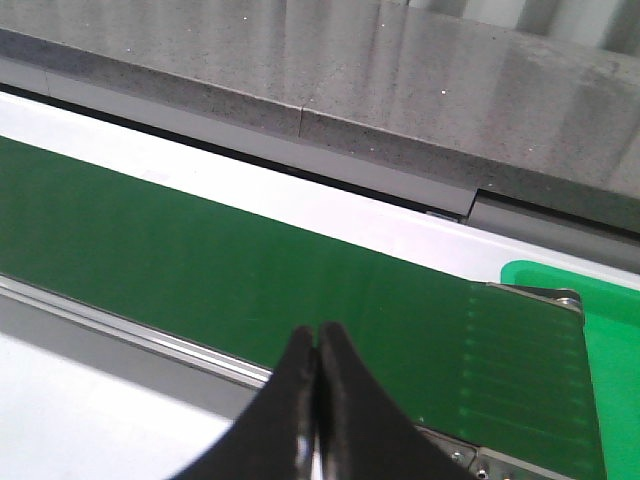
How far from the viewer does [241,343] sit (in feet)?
1.09

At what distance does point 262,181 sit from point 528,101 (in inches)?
15.46

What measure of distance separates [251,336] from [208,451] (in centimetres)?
27.3

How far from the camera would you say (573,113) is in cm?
68.2

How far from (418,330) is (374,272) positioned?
0.06m

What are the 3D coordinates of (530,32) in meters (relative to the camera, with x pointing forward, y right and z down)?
(1.015, 0.437, -0.400)

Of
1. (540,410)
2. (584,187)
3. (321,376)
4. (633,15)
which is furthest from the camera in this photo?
(633,15)

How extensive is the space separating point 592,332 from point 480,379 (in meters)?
0.21

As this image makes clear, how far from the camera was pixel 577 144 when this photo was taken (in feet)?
1.97

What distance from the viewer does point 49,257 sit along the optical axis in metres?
0.37

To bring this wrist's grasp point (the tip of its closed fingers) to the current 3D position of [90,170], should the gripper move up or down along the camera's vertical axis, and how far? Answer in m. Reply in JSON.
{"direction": "up", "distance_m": 0.087}

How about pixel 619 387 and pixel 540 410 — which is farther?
pixel 619 387

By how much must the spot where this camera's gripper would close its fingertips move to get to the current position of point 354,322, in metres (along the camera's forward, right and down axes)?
(0.244, 0.025, 0.037)

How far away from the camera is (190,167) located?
24.13 inches

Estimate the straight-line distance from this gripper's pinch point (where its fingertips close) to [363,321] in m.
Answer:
0.25

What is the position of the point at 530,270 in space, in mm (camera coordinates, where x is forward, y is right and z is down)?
(498, 215, 42)

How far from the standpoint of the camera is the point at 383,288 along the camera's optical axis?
0.39 metres

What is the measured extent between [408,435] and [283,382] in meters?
0.03

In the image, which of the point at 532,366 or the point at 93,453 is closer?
the point at 93,453

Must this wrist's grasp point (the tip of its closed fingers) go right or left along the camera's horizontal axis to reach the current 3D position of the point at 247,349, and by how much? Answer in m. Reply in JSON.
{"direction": "left", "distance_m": 0.049}

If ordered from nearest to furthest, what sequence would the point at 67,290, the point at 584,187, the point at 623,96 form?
the point at 67,290 < the point at 584,187 < the point at 623,96

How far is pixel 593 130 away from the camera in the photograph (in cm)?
64.3

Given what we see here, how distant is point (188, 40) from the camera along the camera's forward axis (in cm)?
68.9

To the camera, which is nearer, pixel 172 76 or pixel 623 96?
pixel 172 76

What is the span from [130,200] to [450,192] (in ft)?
1.18

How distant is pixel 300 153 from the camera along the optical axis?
2.015 feet

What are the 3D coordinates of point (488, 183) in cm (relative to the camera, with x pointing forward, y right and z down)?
(55.6, 19.3, -5.1)
